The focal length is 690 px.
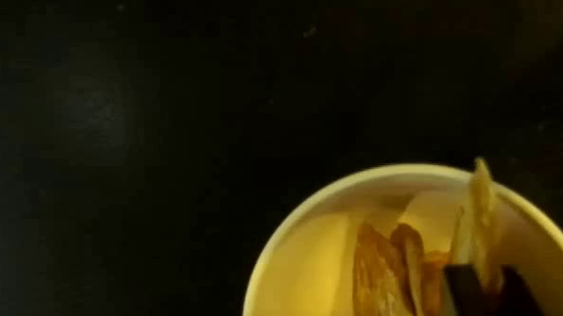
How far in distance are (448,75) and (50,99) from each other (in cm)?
17.5

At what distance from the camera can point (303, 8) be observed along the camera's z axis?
0.919ft

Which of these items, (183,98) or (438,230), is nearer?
(438,230)

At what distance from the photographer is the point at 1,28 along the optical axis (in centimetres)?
32.9

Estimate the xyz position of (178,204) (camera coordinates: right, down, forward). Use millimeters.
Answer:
(-44, 20, 306)

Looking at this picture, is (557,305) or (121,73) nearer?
(557,305)

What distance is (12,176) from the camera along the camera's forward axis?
0.334 m

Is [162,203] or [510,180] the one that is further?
[162,203]

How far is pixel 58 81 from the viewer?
1.054 feet

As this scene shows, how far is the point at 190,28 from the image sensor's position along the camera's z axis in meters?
0.297

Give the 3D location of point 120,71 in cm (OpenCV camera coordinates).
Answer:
(-6.7, -3.6, 31.1)

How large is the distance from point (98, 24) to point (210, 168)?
3.05 inches

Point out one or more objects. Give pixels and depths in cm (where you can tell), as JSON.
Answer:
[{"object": "small bowl", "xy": [296, 293], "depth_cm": 24.6}, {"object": "upright chip", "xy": [483, 203]}]

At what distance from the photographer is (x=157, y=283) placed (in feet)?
1.027

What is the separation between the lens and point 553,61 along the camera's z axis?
9.78 inches

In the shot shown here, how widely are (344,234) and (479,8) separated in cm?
9.7

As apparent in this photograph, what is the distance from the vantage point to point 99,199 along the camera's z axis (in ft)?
1.048

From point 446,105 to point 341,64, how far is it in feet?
0.145
